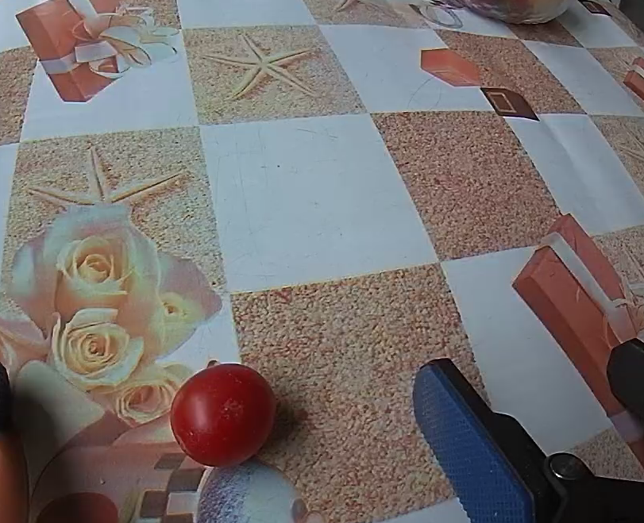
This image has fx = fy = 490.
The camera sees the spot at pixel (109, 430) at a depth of 103 mm.
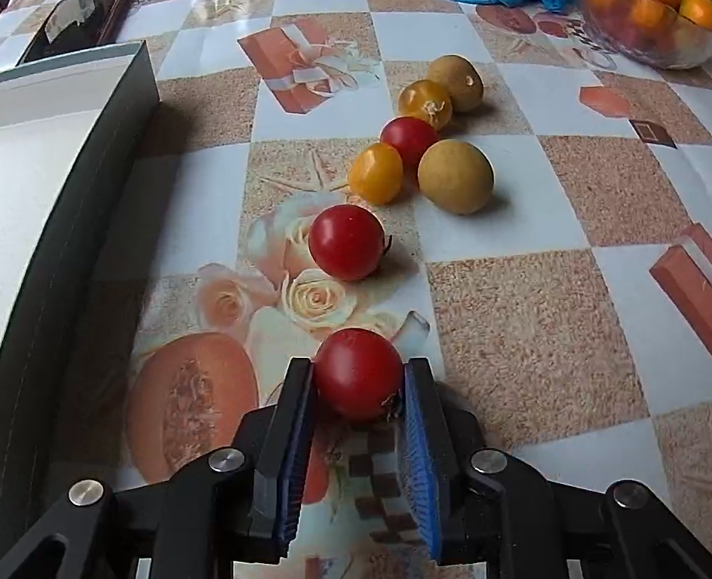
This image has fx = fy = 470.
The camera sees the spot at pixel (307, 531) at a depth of 111 mm.
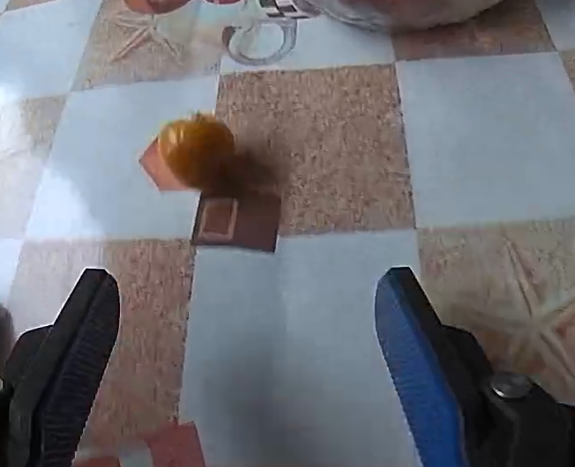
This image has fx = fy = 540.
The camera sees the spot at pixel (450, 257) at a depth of 148 mm.
